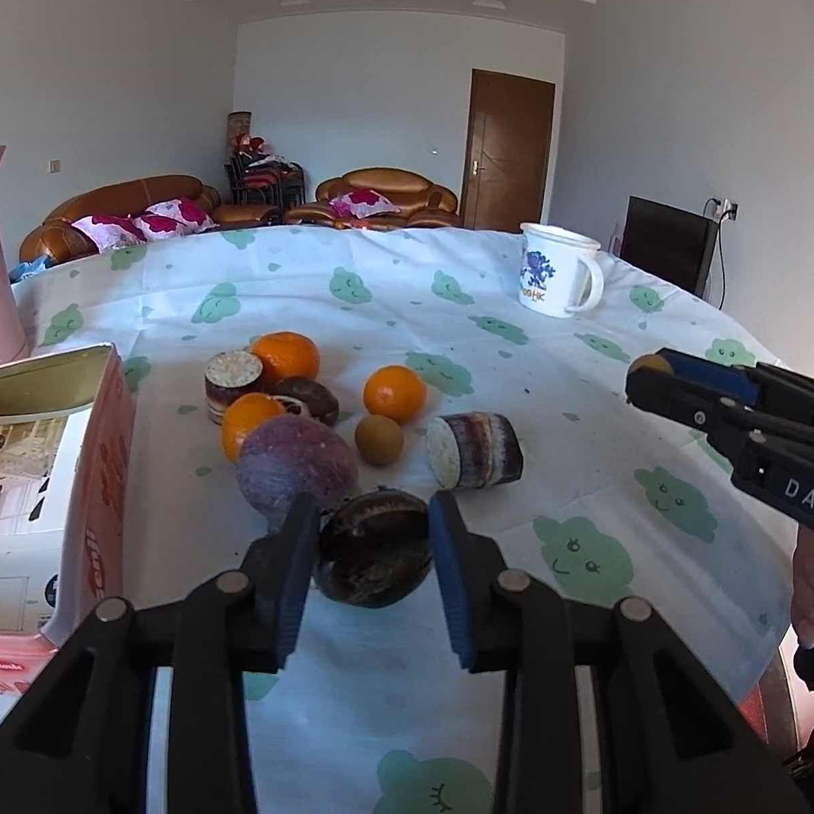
the small yellow fruit at (379, 438) how wide
A) 25 millimeters
B) 15 millimeters
C) 9 millimeters

A

Find the distance between the small yellow fruit at (379, 438) and the dark brown round fruit at (376, 557).
A) 162 millimeters
B) 60 millimeters
C) 267 millimeters
D) 98 millimeters

D

The small yellow fruit at (379, 438) or the dark brown round fruit at (376, 557): which one is farther away from the camera?
A) the dark brown round fruit
B) the small yellow fruit

B

